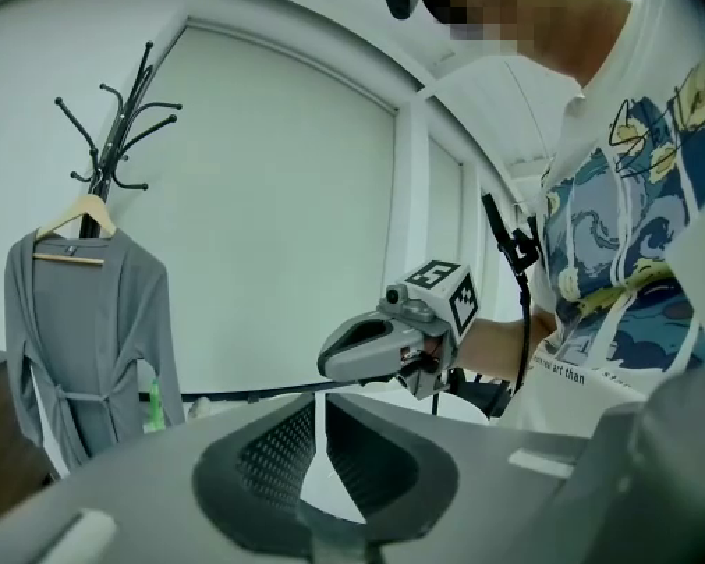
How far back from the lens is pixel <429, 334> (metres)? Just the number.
0.210

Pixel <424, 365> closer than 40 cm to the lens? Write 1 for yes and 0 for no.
1

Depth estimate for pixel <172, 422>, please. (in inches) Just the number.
13.6

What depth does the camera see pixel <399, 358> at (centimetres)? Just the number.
20.2

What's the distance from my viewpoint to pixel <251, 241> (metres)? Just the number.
0.876

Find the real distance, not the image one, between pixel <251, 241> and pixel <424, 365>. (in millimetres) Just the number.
885

